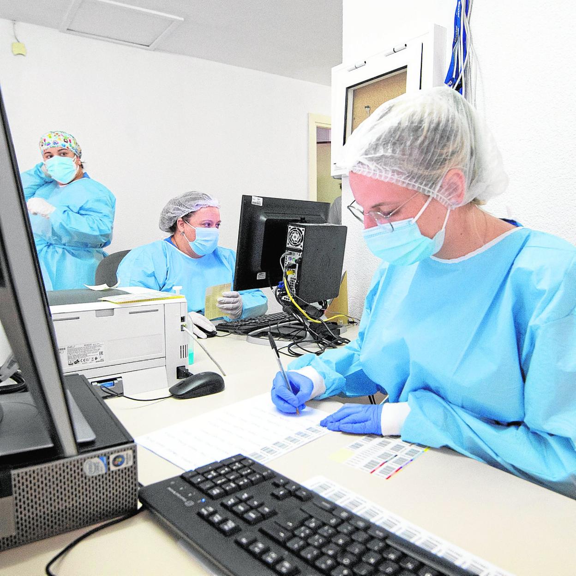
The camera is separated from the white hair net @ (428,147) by 1.28 m.
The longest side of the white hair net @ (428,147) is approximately 0.27 m.
